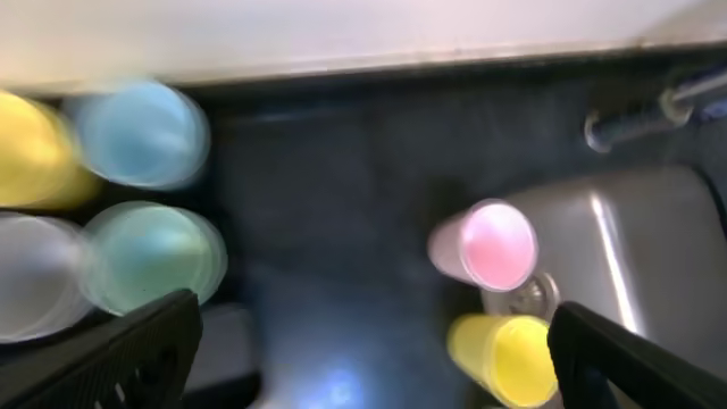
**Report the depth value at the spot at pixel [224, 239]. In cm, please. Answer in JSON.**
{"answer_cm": 34.0}

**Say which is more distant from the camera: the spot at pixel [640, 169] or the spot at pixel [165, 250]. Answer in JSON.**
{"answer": "spot at pixel [640, 169]"}

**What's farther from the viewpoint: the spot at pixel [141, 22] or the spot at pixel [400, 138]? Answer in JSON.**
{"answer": "spot at pixel [400, 138]"}

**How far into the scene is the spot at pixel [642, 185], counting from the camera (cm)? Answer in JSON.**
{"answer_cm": 52.1}

